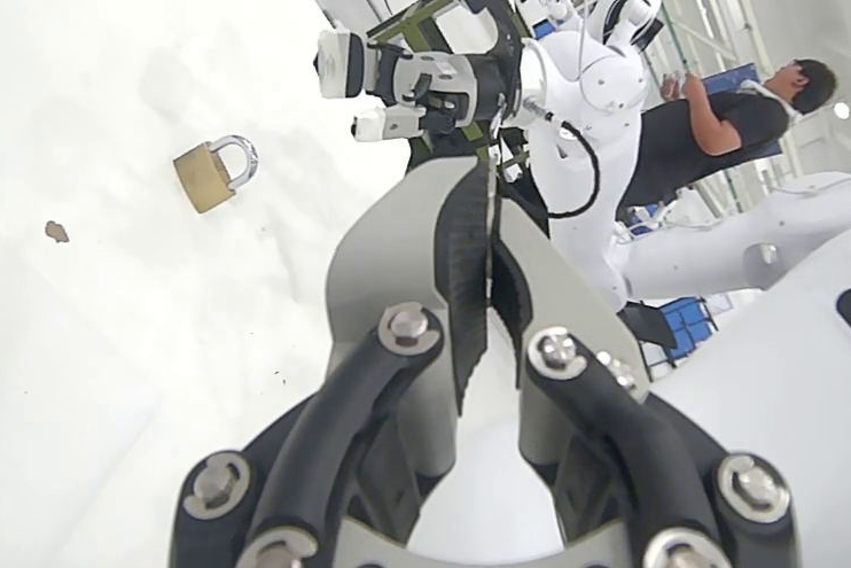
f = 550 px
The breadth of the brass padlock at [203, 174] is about 4 cm.
